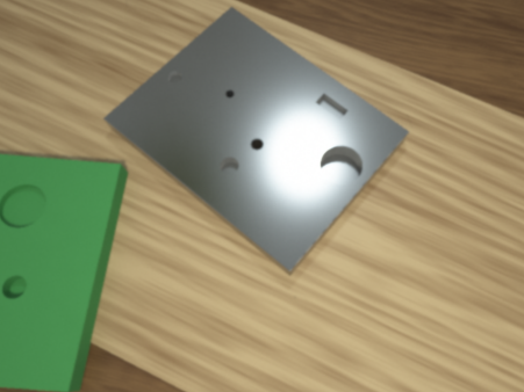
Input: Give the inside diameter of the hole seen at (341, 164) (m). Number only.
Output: 0.031
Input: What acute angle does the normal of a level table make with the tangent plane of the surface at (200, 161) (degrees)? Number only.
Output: 90
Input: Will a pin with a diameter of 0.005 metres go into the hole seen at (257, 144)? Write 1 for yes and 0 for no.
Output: 1
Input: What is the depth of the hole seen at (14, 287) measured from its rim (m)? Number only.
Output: 0.008
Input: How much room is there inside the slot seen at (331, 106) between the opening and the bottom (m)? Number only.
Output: 0.006
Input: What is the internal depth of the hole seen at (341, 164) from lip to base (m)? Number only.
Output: 0.014
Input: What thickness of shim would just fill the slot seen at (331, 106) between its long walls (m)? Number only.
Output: 0.011
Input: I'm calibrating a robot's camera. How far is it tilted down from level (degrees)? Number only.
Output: 67
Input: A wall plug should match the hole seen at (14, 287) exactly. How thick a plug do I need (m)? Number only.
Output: 0.015
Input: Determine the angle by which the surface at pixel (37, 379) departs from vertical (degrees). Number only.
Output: 90
